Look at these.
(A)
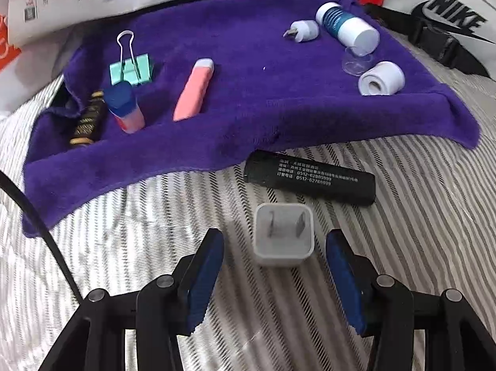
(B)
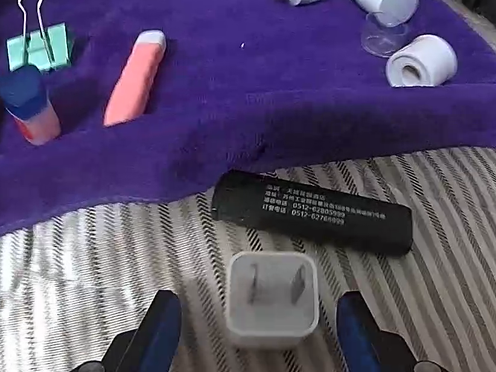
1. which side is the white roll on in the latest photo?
right
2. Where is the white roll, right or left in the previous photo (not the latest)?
right
